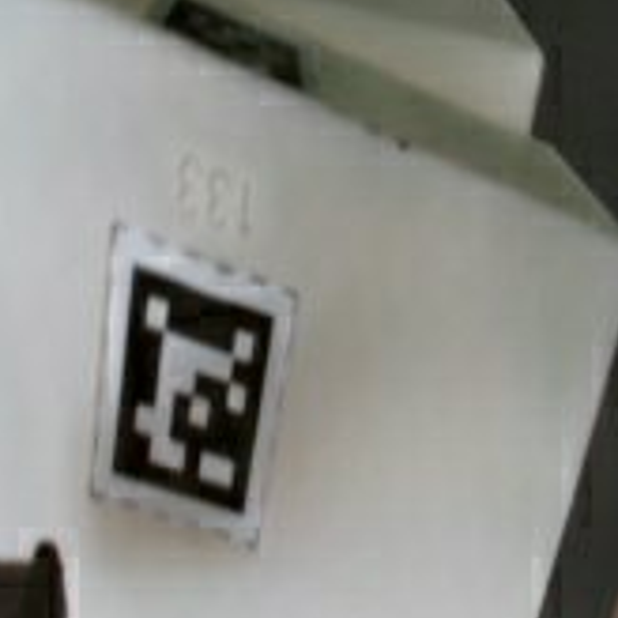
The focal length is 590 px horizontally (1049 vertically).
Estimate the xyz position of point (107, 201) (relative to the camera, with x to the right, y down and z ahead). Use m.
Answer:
(-0.027, -0.008, 0.082)

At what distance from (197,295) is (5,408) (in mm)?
30

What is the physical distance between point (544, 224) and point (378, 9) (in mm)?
42

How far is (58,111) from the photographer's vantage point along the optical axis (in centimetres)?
7.8

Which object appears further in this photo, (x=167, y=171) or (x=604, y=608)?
(x=604, y=608)

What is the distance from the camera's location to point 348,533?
0.10 metres

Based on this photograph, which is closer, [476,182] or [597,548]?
[476,182]

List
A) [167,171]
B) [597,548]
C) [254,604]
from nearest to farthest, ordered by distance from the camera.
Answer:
[167,171] < [254,604] < [597,548]

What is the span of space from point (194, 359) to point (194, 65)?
2.5 centimetres

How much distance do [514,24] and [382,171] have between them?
0.06 m

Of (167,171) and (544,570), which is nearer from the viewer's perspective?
(167,171)

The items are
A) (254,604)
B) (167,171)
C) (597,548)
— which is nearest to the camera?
(167,171)

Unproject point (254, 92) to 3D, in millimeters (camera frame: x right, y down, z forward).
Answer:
(-7, -16, 79)

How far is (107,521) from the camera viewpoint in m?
0.10

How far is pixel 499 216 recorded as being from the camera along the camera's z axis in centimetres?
8.4

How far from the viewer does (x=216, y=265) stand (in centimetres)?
8.5

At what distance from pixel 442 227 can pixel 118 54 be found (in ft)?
0.15

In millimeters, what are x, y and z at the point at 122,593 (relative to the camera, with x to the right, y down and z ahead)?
(-30, 26, 99)

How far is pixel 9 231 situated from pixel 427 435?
6.3 centimetres

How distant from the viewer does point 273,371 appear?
0.09 m

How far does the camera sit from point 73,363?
8.8 cm

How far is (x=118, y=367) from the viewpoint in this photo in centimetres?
8.9

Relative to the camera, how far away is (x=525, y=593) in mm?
104
